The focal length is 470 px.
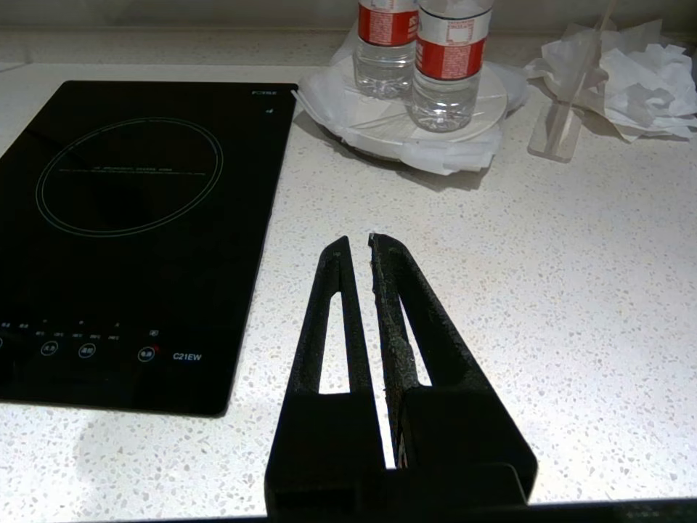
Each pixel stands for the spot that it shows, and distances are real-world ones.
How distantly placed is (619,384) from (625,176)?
0.792 ft

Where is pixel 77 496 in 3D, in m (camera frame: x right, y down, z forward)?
(-0.169, 0.146, 0.281)

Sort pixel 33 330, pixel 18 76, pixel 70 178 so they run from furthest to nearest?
1. pixel 18 76
2. pixel 70 178
3. pixel 33 330

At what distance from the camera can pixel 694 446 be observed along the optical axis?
0.307m

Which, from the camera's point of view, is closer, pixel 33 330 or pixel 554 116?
pixel 33 330

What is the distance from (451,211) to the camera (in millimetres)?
444

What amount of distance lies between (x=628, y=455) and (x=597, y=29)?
454mm

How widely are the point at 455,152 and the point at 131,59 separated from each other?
1.499 ft

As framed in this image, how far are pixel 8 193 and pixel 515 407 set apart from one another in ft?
1.654

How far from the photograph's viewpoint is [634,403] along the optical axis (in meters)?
0.326

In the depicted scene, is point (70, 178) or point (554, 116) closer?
point (70, 178)

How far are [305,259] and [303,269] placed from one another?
0.44 inches

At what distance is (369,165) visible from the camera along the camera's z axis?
48.6cm

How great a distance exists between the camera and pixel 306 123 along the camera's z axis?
53.2cm

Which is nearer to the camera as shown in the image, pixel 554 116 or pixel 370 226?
pixel 370 226

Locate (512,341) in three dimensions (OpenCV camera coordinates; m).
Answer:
(0.123, 0.061, 0.356)

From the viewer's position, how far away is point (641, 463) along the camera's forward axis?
0.300 meters

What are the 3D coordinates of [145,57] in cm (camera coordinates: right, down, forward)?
(-27.0, -27.0, 61.0)

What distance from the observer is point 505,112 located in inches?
19.47

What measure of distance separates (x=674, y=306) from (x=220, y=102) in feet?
1.646

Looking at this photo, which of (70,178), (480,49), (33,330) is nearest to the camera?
(33,330)

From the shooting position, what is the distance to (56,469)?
29.1 centimetres

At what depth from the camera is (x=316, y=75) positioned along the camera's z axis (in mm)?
518
